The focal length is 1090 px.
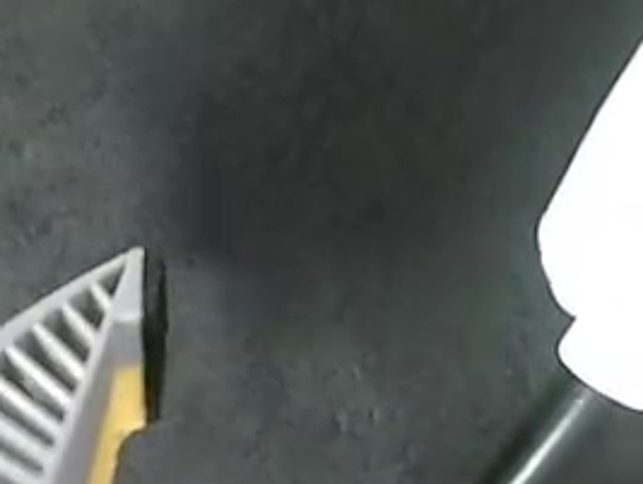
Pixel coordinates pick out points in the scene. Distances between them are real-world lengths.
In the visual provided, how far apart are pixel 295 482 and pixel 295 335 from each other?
0.020 meters

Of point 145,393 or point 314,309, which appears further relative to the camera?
point 314,309

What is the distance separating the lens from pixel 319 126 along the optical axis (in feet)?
0.422

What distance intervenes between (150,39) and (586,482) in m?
0.075

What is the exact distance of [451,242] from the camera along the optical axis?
13.2 centimetres

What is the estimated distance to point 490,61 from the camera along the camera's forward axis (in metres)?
0.125

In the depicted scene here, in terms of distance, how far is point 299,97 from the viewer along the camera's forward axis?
0.419 ft

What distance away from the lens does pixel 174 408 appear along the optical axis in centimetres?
14.2

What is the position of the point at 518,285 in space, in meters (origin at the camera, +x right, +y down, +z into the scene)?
(0.023, 0.005, 0.133)

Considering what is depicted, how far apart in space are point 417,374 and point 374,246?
0.017 metres

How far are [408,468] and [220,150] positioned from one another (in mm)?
46

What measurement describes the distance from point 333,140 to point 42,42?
0.037 metres

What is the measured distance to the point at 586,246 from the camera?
12.0 centimetres

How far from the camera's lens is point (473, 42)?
0.124 metres

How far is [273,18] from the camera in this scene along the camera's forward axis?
12.5 centimetres

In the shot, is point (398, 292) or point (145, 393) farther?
point (398, 292)

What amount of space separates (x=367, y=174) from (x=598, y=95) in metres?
0.027

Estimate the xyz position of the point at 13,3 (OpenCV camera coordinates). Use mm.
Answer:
(-37, -28, 126)

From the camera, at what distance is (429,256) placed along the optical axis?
0.436ft

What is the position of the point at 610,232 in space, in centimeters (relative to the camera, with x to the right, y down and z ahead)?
(2.9, -0.1, 11.7)

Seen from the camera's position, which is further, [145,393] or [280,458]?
[280,458]
